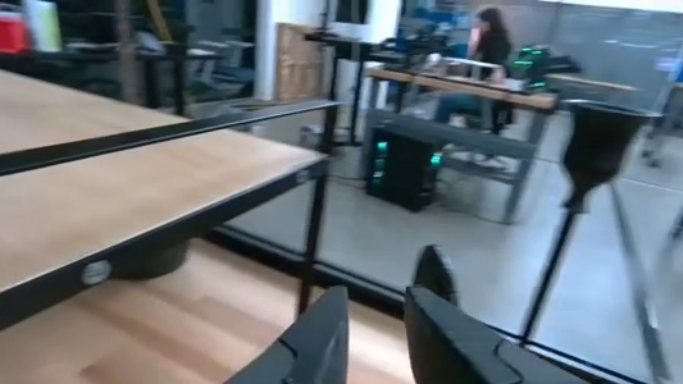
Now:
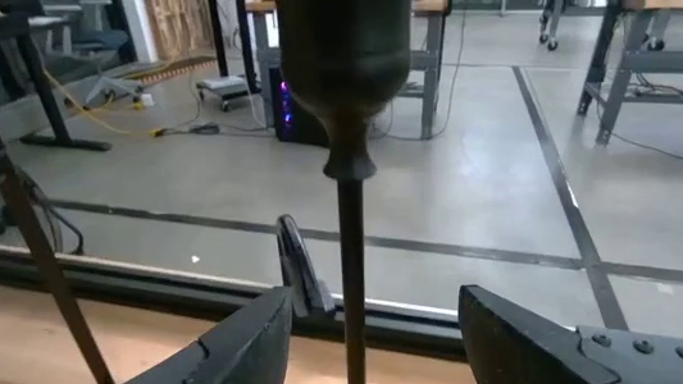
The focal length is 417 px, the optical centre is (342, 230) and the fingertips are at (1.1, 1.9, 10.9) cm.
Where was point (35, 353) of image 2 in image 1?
[223, 283]
